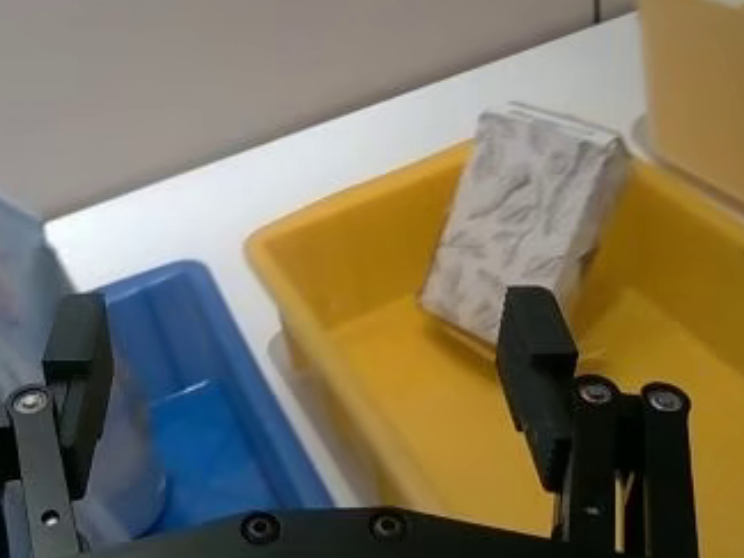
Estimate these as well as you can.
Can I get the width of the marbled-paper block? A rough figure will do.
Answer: From the image, the width of the marbled-paper block is estimated at 0.06 m.
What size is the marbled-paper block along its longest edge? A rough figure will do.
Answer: The estimated length of the marbled-paper block is 0.10 m.
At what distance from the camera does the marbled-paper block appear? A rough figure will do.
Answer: The range from the camera to the marbled-paper block is 0.37 m.
